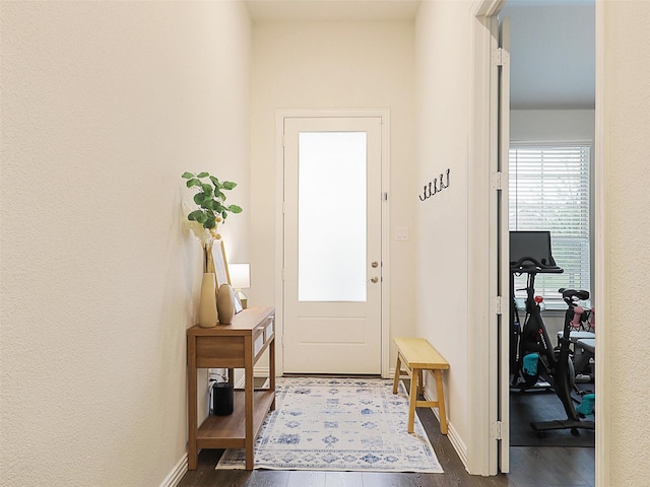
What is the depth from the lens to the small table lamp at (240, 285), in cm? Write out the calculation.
Edges: (242, 263), (242, 307)
Real span parallel to the image plane ≈ 30.9 cm
Span in the image = 307 − 263 = 44 px
Focal length ≈ 520 px
Depth = focal length × real span ÷ span in the image = 520 × 30.9 ÷ 44 = 365.2 cm
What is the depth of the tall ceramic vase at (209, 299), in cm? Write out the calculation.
Edges: (208, 272), (208, 328)
Real span parallel to the image plane ≈ 29.8 cm
Span in the image = 328 − 272 = 56 px
Depth = focal length × real span ÷ span in the image = 520 × 29.8 ÷ 56 = 276.7 cm
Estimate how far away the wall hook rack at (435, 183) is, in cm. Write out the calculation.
Edges: (418, 197), (450, 175)
Real span parallel to the image plane ≈ 28.2 cm
Span in the image = √((450 − 418)² + (197 − 175)²) = 39 px
Depth = focal length × real span ÷ span in the image = 520 × 28.2 ÷ 39 = 376.0 cm
